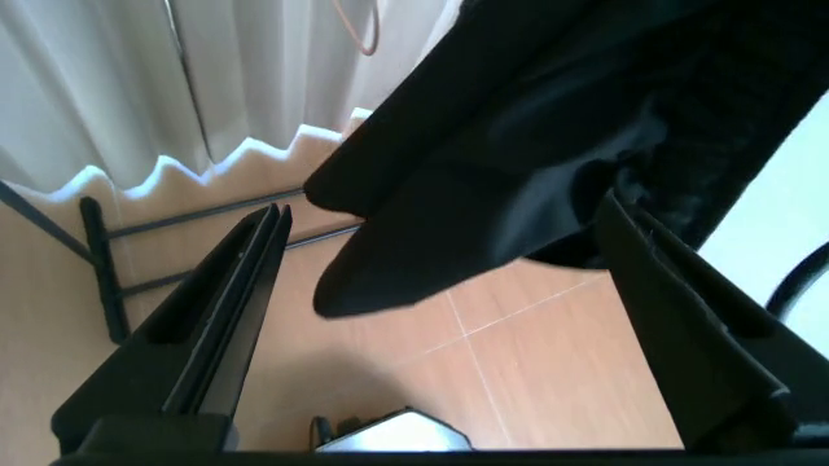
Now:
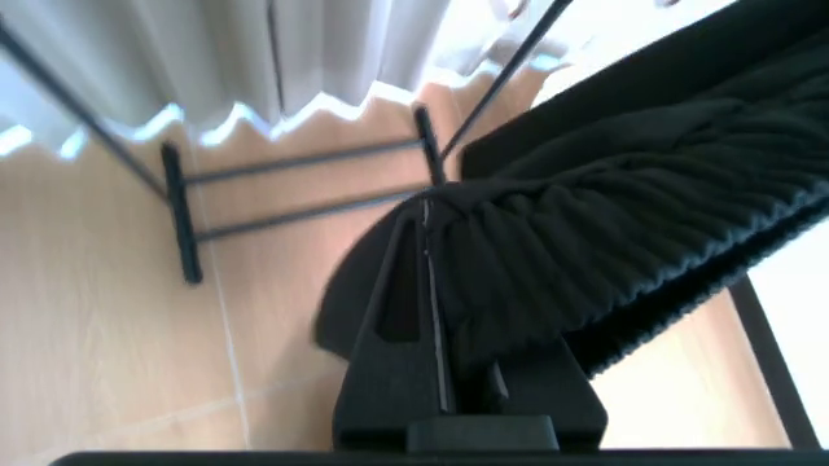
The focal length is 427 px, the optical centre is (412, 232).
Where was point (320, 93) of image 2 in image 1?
[247, 139]
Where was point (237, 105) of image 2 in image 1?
[162, 158]
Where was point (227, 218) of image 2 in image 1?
[156, 269]
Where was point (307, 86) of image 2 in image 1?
[232, 135]
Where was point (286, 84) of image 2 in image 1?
[211, 136]
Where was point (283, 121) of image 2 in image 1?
[211, 167]
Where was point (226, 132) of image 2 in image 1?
[152, 183]
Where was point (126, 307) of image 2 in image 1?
[43, 375]
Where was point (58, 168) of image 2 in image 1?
out of view
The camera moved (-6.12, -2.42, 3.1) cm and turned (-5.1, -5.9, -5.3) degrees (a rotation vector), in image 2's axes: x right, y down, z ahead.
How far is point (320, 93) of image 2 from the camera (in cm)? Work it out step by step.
Match in image 1: (247, 139)
Lens distortion: small
Without the rotation = (247, 139) rotated by (5.1, 5.9, 5.3) degrees = (303, 89)
Shift in x = 303 - 320 = -17 px
Pixels from centre = 303 - 412 = -109 px
Depth = (focal length · move right - pixels from centre · move ahead) / shift = (427 · (-6.12) - (-109) · 3.1) / (-17) = (-2613.24 - (-337.9)) / (-17) = -2275.34 / (-17) = 133.8 cm
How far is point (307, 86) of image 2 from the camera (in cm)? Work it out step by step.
Match in image 1: (232, 135)
Lens distortion: small
Without the rotation = (232, 135) rotated by (5.1, 5.9, 5.3) degrees = (289, 84)
Shift in x = 289 - 307 = -18 px
Pixels from centre = 289 - 412 = -123 px
Depth = (focal length · move right - pixels from centre · move ahead) / shift = (427 · (-6.12) - (-123) · 3.1) / (-18) = (-2613.24 - (-381.3)) / (-18) = -2231.94 / (-18) = 124.0 cm
